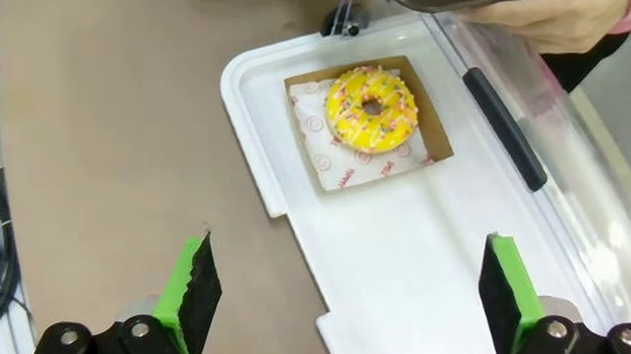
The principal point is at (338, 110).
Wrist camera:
Locate the yellow donut in 3D relative to the camera. Output x, y, z in centimeters, where the axes are x forward, y left, z up.
(48.4, -4.3, -1.9)

